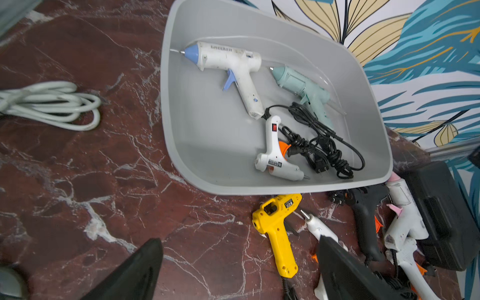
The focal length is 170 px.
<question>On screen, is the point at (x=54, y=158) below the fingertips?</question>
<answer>no</answer>
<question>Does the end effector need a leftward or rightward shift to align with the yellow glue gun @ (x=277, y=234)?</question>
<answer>right</answer>
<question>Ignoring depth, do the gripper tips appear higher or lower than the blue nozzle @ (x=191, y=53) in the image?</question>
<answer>lower</answer>
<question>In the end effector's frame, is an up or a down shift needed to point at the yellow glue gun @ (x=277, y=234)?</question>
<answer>down</answer>
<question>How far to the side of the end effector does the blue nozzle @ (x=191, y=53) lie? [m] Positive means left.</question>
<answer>+0.089</answer>
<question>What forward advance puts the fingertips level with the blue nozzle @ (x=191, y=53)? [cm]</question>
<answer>29.1</answer>
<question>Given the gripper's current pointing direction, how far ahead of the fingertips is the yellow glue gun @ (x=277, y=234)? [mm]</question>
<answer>132</answer>
